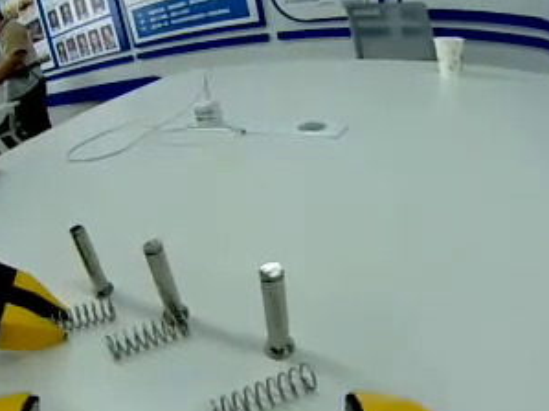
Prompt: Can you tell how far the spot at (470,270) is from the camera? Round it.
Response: 0.24m

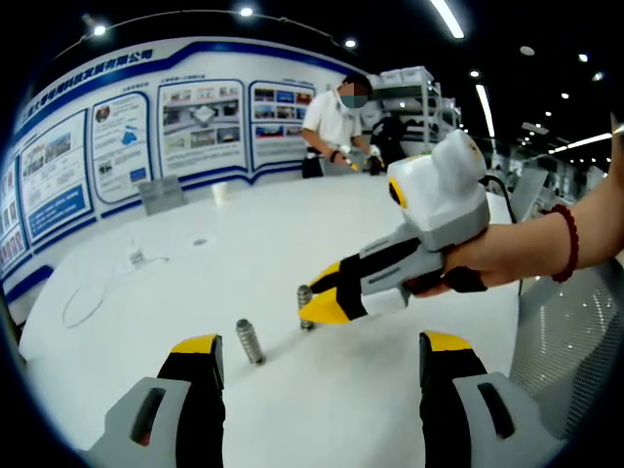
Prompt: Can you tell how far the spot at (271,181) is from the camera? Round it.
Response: 2.43m

